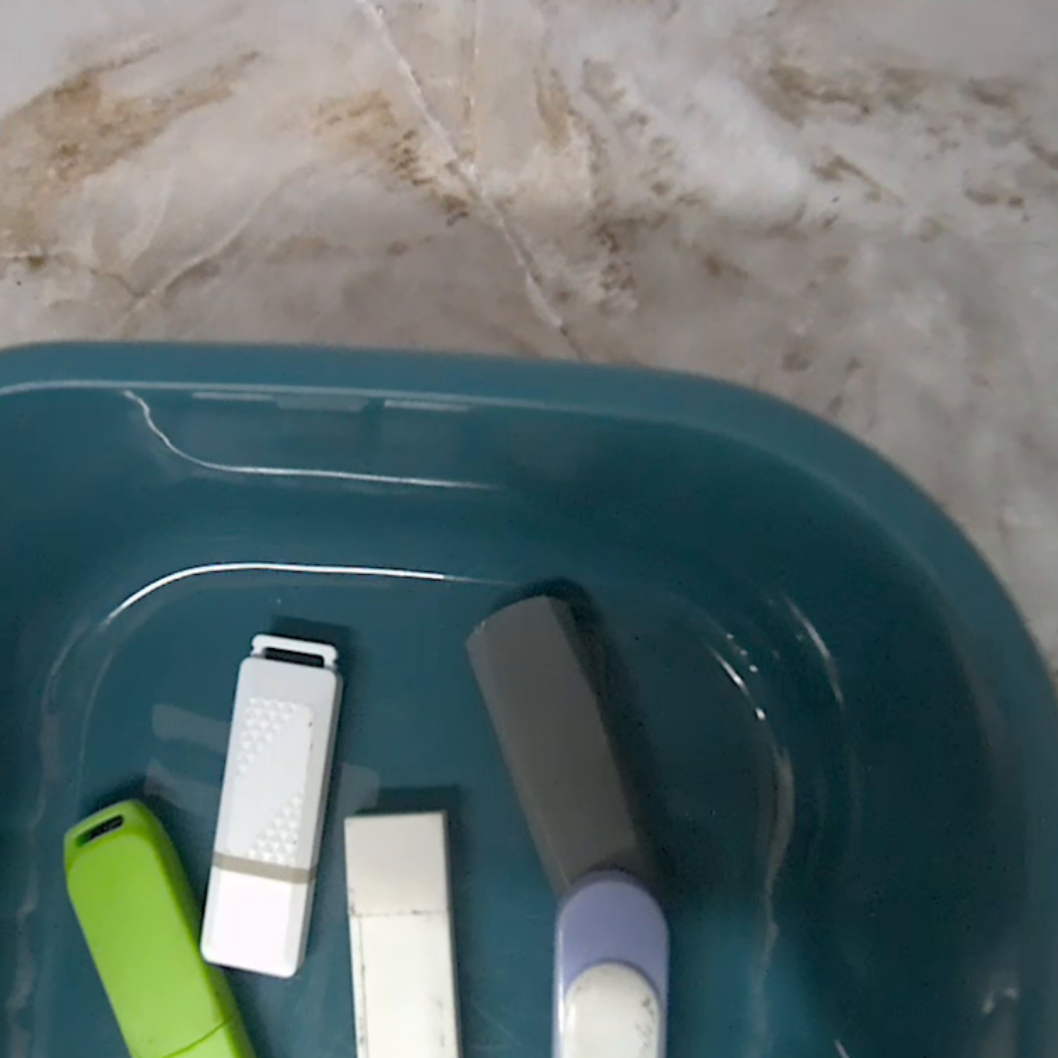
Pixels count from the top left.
Q1. Could you tell me the width of the white usb flash drive at <284, 690>? Use m. Digits only.
A1. 0.018

Q2. Estimate how far from the lens the white usb flash drive at <284, 690> is. Use m. Digits only.
A2. 0.167

